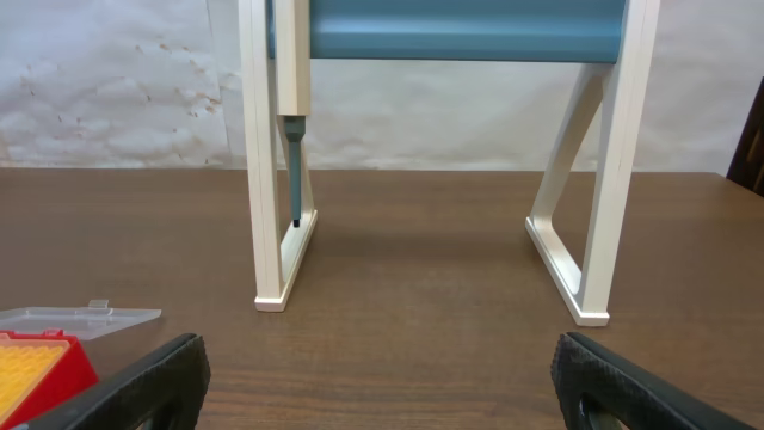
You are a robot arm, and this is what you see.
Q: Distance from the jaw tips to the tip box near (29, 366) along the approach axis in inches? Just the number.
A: 3.2
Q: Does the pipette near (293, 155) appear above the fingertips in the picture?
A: yes
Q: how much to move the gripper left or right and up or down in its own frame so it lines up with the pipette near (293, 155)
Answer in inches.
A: 2.9 left, then 1.2 down
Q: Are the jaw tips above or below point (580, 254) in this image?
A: below
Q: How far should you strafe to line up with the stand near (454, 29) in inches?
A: 1.9 right
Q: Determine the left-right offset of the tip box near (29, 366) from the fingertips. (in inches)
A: 8.1 left
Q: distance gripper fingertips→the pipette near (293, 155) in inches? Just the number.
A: 9.2
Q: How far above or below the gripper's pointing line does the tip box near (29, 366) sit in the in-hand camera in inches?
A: 4.3 down
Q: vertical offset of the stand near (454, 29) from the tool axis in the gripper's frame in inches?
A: 2.4 up
